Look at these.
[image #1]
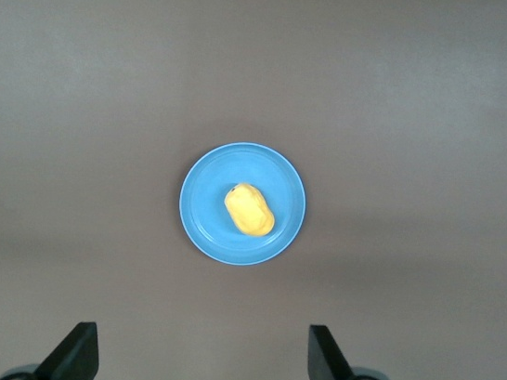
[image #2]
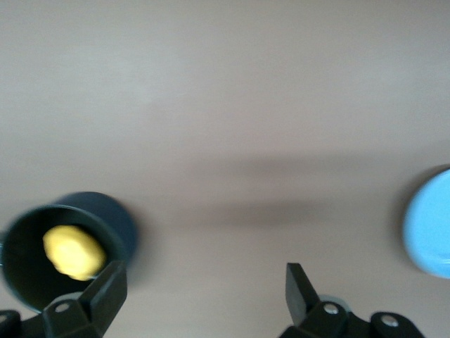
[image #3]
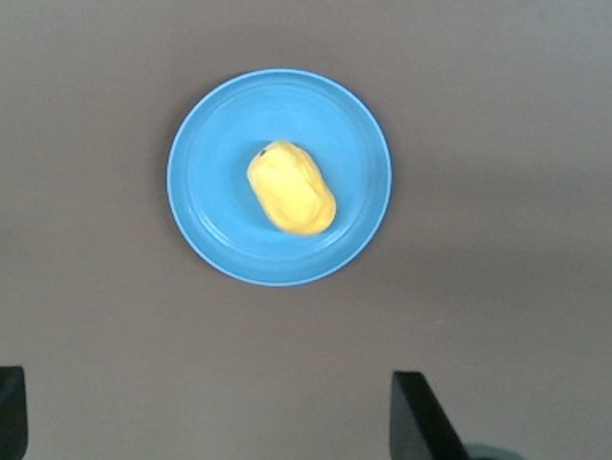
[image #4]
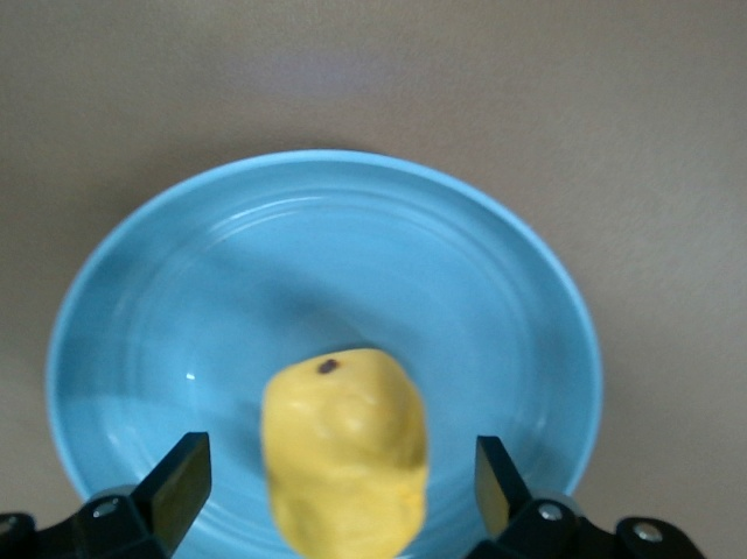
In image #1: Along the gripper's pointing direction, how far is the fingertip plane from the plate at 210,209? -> around 424 mm
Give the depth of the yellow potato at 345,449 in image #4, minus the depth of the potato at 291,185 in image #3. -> -377 mm
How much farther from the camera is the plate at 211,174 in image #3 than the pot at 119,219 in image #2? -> 168 mm
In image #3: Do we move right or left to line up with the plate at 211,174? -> left
